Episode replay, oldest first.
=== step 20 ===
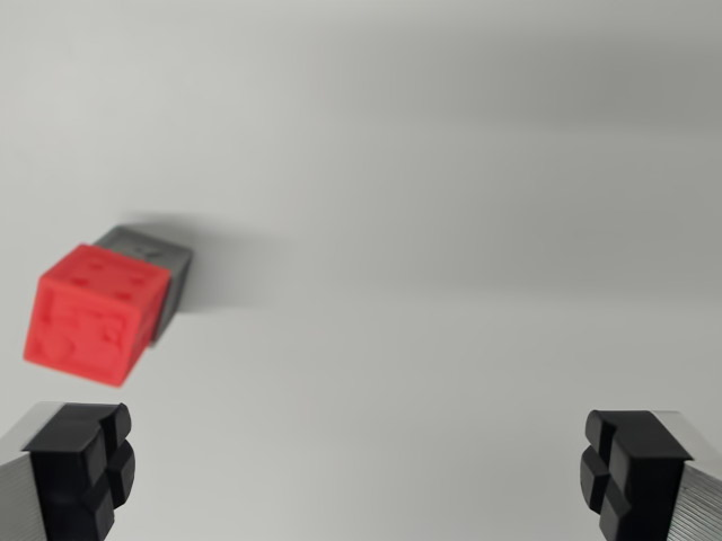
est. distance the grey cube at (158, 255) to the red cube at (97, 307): 8.2 cm.
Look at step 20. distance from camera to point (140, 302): 31.8 cm.
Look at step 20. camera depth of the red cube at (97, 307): 31.0 cm.
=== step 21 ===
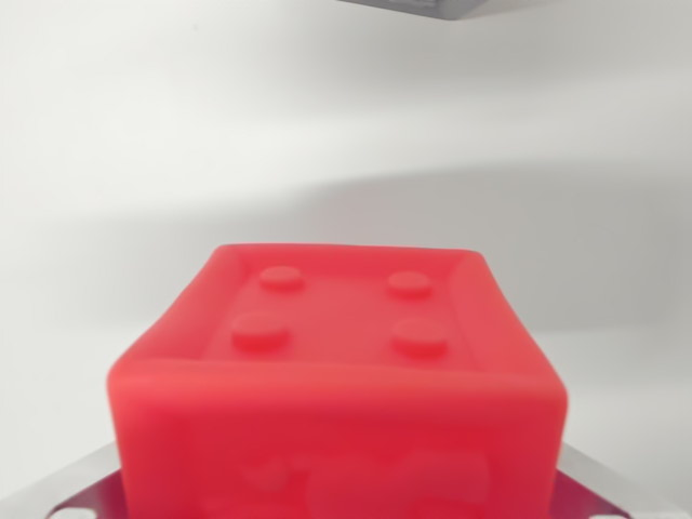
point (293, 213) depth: 18.0 cm.
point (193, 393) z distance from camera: 6.8 cm.
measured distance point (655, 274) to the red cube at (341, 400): 15.6 cm.
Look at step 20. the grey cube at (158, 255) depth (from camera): 38.6 cm.
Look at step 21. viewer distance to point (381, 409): 6.8 cm.
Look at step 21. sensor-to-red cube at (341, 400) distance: 6.8 cm.
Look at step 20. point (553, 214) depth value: 41.0 cm.
